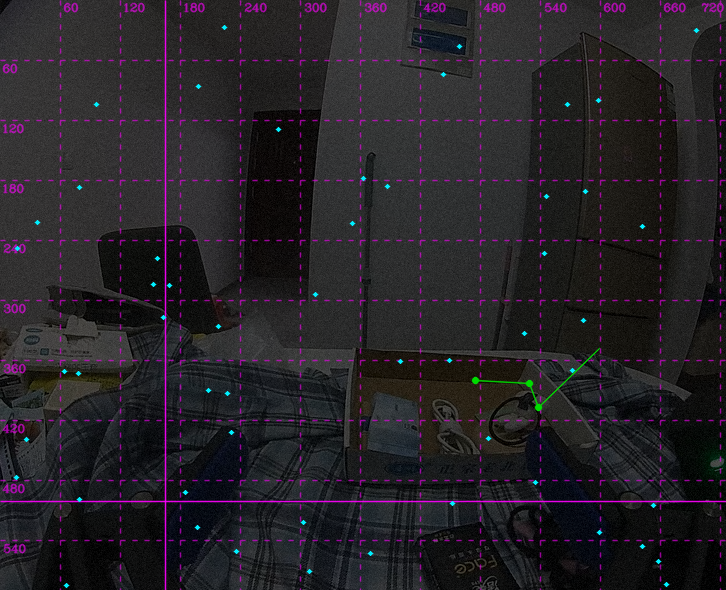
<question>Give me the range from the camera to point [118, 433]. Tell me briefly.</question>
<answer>Looks like 19 cm.</answer>
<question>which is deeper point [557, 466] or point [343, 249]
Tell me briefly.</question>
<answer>Point [343, 249] sits farther back.</answer>
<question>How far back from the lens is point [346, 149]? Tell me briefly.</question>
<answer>It's 134 cm away.</answer>
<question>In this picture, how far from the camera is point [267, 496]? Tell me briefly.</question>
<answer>Depth: 21 cm.</answer>
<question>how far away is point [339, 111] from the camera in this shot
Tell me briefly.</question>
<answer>Its depth is about 129 cm.</answer>
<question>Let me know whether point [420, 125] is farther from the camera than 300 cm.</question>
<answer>No.</answer>
